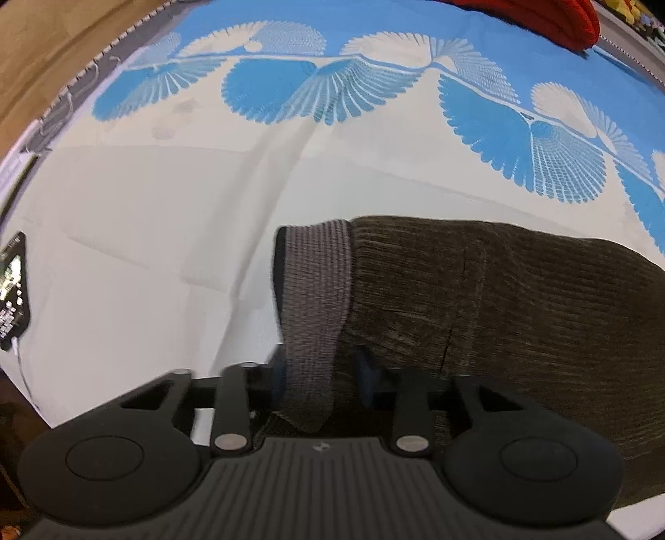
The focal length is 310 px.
how about the bed located at [166, 231], is it farther than 5 inches from the camera
Answer yes or no.

Yes

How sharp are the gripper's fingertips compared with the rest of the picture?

Blurrier than the rest

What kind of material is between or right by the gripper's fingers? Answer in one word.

Fabric

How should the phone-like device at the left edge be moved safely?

Gently, without tugging its cable

Could you estimate how far the blue-and-cream sheet located at [374, 103] is from the camera (inches)? Tell me briefly.

Approximately 13 inches.

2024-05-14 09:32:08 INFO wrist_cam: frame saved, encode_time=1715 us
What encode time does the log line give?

The log line gives an encode time of 1715 us.

